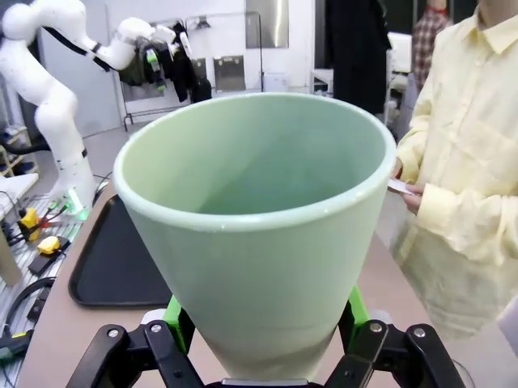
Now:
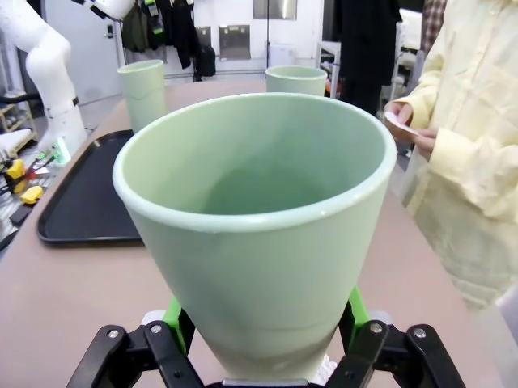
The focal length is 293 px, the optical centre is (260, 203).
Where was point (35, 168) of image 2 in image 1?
[48, 218]
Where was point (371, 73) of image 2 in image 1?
[364, 102]
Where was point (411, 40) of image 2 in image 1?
[401, 64]
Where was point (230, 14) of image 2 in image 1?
[224, 45]
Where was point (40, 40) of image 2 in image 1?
[48, 94]
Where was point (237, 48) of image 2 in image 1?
[232, 78]
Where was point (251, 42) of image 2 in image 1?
[245, 72]
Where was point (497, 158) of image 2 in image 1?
[478, 210]
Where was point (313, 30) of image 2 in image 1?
[306, 56]
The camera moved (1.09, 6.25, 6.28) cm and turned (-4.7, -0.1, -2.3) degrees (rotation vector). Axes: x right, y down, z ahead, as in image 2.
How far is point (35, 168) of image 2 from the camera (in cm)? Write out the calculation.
Same point in image 1: (48, 218)
Lens distortion: too large to triangulate
Depth by eye: about 69.7 cm
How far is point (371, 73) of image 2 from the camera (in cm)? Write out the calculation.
Same point in image 1: (364, 102)
Lens distortion: too large to triangulate
Depth by eye: about 189.5 cm
